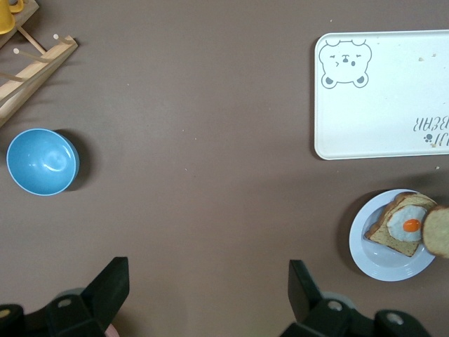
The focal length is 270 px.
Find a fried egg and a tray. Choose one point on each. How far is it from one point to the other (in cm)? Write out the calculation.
Fried egg: pixel (404, 224), depth ≈ 58.7 cm
Tray: pixel (382, 82), depth ≈ 59.0 cm
Difference across the image ≈ 31.3 cm
Depth difference = 59.0 - 58.7 = 0.3 cm
Distance = √(difference across the image² + depth difference²) = √(31.3² + 0.3²) = 31.3 cm
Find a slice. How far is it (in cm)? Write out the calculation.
Position in the image: (436, 226)
Edge pixels: (435, 207), (435, 255)
Span in pixels = 255 - 207 = 48 px
Actual span ≈ 10.7 cm
Distance = focal length × actual span / span in pixels = 270 × 10.7 / 48 = 60.2 cm
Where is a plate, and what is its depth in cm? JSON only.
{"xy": [381, 262], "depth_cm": 63.2}
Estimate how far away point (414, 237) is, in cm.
58.3
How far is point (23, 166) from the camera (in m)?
0.56
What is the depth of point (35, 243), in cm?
61.2
